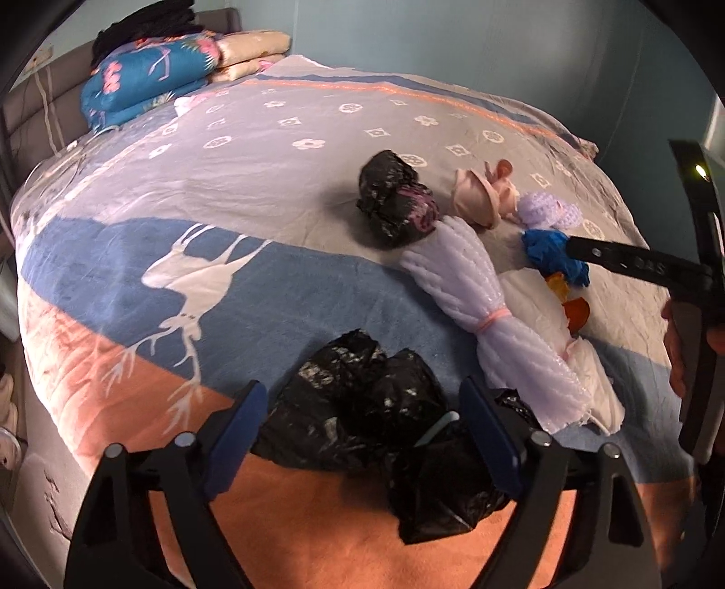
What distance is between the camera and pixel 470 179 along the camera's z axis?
23.1 cm

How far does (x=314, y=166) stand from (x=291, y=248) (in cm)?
15.5

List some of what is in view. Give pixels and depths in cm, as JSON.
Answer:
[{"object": "white bag", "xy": [535, 299], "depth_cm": 15.8}, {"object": "crumpled black bag", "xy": [363, 417], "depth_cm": 11.3}, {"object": "blue bag", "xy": [548, 254], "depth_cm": 20.1}, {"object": "blanket", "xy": [227, 204], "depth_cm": 23.8}]

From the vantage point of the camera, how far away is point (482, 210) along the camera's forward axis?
0.226 metres

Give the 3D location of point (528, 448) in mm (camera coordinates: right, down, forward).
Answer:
(49, 42, 64)

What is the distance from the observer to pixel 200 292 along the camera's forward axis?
163 mm

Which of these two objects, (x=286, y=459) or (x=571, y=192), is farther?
(x=571, y=192)

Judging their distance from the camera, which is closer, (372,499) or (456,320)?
(372,499)

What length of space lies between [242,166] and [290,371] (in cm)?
28.6

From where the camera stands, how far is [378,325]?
6.68 inches

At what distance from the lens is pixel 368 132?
0.383 m

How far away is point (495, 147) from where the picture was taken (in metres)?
0.393

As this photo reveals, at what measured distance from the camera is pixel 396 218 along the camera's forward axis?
0.641ft

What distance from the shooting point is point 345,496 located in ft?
0.336

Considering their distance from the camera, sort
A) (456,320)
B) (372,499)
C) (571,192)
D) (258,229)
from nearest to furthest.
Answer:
(372,499) < (456,320) < (258,229) < (571,192)

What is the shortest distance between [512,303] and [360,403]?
0.391 feet

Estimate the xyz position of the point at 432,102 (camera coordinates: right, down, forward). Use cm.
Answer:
(16.6, -48.6, 51.3)

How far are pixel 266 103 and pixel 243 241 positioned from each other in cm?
46.4
